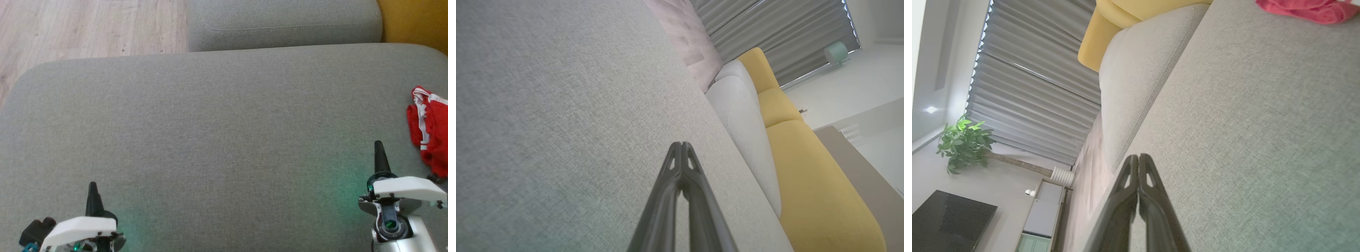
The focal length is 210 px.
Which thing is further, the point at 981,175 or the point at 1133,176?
the point at 981,175

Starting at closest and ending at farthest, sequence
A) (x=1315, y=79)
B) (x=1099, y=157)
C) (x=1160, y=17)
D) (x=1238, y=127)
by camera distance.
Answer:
(x=1315, y=79), (x=1238, y=127), (x=1160, y=17), (x=1099, y=157)

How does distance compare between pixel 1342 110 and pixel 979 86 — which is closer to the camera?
pixel 1342 110

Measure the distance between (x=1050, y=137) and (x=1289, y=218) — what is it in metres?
4.126

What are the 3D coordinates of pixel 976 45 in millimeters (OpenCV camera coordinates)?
(-2283, -1145, 3028)

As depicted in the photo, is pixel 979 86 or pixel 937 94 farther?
pixel 979 86

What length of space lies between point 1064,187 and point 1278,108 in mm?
3285

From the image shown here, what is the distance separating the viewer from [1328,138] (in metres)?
0.117

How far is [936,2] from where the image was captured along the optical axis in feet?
7.611

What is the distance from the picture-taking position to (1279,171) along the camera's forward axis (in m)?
0.133

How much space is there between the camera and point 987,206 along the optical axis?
244.1 cm

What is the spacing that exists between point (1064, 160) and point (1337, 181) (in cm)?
432.0

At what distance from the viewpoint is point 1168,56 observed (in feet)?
1.809

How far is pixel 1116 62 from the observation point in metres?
1.224

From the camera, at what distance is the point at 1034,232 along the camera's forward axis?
2.190m

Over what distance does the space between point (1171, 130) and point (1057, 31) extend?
11.698 ft

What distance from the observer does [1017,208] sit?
2688 mm

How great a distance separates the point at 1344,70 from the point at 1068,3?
3.702 meters

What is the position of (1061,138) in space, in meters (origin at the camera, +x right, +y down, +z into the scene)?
(-1.394, 0.227, 3.926)

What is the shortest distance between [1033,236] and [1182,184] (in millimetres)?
2536

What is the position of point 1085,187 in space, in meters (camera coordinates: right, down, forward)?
(-0.598, 0.734, 2.403)

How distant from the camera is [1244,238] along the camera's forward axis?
134 millimetres

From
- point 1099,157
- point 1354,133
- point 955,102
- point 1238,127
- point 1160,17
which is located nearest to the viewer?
point 1354,133
